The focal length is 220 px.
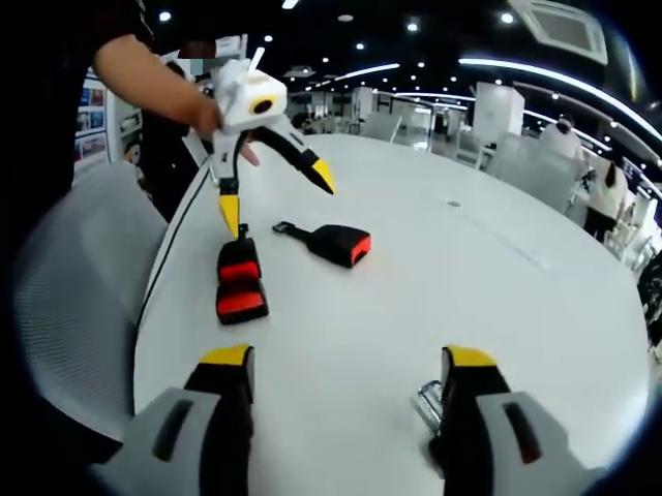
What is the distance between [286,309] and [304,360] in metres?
0.061

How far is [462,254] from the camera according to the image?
28.9cm

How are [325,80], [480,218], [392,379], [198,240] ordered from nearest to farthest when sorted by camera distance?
[392,379] → [198,240] → [480,218] → [325,80]

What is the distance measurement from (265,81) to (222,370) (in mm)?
250

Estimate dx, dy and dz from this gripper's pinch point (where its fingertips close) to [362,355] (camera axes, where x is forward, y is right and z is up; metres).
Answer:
(0.045, 0.016, -0.026)

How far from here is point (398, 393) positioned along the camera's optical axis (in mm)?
140

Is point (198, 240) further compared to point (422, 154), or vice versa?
point (422, 154)

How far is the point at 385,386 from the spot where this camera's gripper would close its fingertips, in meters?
0.058

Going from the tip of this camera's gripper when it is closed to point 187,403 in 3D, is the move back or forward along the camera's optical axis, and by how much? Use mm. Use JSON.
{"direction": "back", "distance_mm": 81}

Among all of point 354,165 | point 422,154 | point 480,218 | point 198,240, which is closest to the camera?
point 198,240

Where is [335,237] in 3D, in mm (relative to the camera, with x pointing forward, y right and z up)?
(268, -4, 19)

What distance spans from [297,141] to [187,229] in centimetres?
28.4

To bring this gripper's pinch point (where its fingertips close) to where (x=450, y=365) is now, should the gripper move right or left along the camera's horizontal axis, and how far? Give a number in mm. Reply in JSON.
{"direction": "right", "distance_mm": 45}

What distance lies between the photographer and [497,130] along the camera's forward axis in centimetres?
318.0

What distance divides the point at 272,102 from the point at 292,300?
0.215 m

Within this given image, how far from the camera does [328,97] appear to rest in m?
5.340

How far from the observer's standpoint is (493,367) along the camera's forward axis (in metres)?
0.066

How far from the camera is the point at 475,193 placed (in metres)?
0.538

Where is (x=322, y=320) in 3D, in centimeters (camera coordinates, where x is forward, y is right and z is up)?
(20.1, -1.6, -6.5)

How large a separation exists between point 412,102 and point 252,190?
6.553 m

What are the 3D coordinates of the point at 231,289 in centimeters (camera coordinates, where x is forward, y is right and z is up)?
(18.7, -10.2, -3.5)

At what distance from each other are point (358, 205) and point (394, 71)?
7.043 m

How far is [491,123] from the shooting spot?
322.7cm

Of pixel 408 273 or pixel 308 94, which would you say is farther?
pixel 308 94

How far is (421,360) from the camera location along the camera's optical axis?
0.163 meters

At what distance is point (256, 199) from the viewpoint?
1.466 feet

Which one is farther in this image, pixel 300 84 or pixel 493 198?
pixel 300 84
